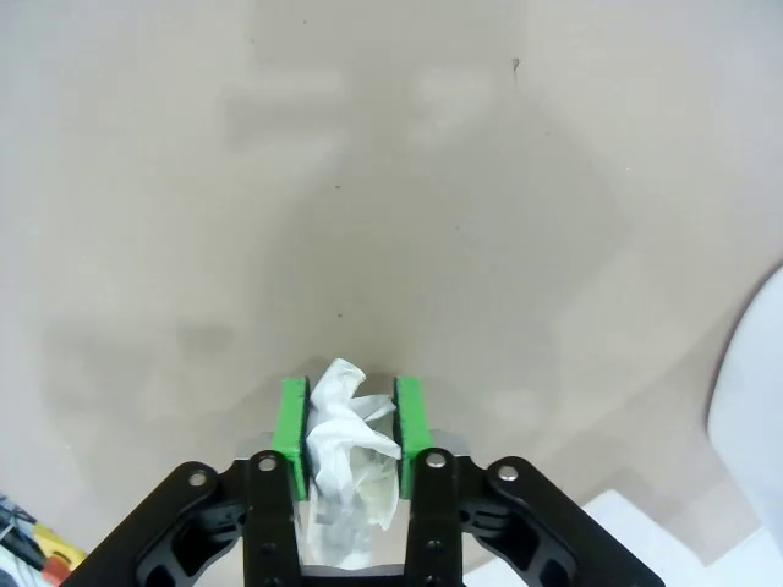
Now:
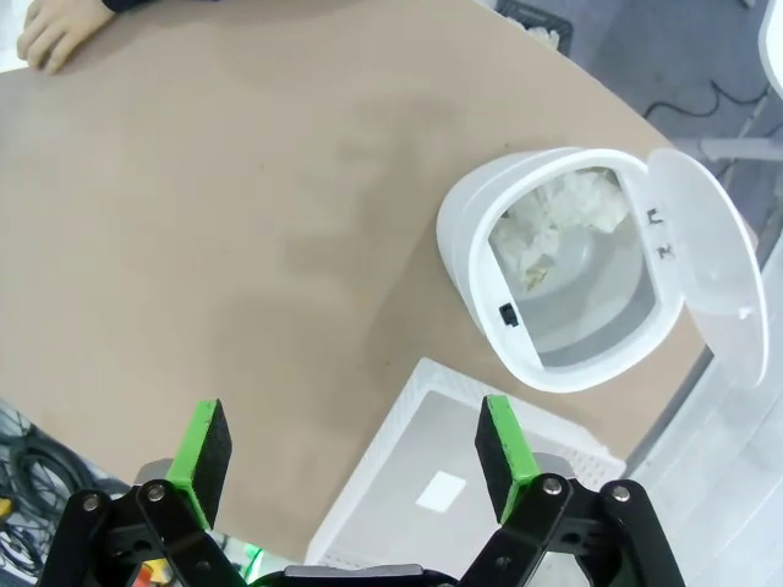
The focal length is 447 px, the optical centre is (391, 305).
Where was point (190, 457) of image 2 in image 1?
on the gripper
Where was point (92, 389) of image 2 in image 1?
out of view
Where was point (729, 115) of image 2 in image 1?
out of view
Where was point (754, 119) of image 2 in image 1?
out of view
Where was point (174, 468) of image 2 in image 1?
on the gripper
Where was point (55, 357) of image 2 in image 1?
out of view
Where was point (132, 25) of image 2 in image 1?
out of view
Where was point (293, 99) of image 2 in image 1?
out of view
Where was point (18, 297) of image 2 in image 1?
out of view
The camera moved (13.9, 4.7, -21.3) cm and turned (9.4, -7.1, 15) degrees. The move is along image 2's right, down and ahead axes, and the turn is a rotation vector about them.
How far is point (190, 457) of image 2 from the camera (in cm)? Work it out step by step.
Match in image 1: it moves with the camera, so can't triangulate
Estimated depth ≈ 10.3 cm
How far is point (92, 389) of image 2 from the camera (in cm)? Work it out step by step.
Match in image 1: out of view, so can't triangulate
Estimated depth ≈ 39.1 cm
